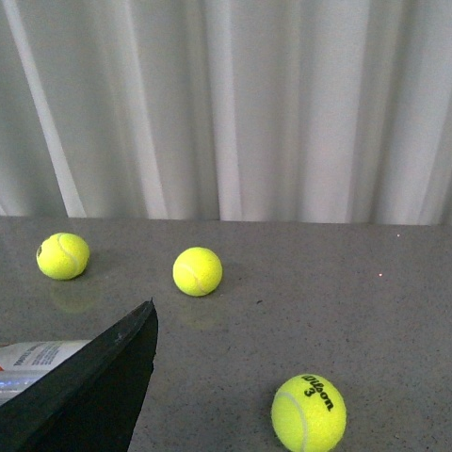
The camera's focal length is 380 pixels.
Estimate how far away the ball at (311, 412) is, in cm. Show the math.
Real size ≈ 6.4 cm
Edge pixels: (271, 412), (346, 412)
Size in pixels = 346 − 271 = 75 px
Depth = focal length × real size ÷ size in pixels = 380 × 6.4 ÷ 75 = 32.4 cm
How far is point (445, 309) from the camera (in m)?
0.514
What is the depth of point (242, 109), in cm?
60.2
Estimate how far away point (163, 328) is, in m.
0.472
